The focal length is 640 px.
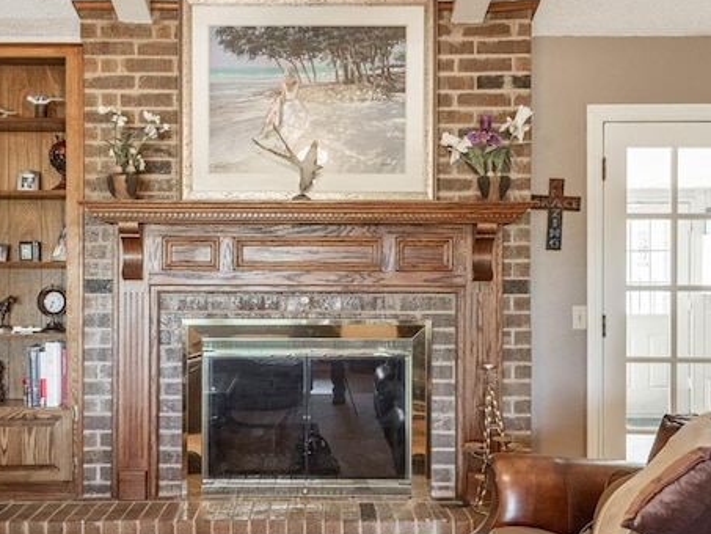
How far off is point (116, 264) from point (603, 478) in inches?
80.8

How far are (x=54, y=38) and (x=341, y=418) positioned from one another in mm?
2161

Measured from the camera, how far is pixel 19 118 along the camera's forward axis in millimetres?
2757

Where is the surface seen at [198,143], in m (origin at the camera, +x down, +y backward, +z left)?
(-0.54, -2.75, 0.69)

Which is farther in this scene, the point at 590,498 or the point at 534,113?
the point at 534,113

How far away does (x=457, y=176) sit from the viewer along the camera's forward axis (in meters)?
2.83

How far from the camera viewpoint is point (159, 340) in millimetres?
2737

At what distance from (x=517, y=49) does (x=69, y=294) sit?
224 centimetres

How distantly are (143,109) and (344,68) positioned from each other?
2.96ft

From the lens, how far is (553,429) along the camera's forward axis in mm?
2948

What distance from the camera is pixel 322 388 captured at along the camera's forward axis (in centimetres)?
282

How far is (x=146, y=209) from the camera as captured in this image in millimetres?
2544

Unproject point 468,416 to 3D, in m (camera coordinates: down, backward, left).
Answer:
(0.65, -2.80, -0.49)

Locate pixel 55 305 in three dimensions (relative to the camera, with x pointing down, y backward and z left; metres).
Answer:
(0.18, -2.89, 1.41)

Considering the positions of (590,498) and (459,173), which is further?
(459,173)

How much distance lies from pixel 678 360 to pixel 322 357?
164cm

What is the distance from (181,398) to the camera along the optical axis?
2747 mm

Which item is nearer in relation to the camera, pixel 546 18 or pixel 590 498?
pixel 590 498

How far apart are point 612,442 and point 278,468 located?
1.53 meters

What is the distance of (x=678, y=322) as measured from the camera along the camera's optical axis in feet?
9.88

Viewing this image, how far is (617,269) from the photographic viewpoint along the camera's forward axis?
298cm
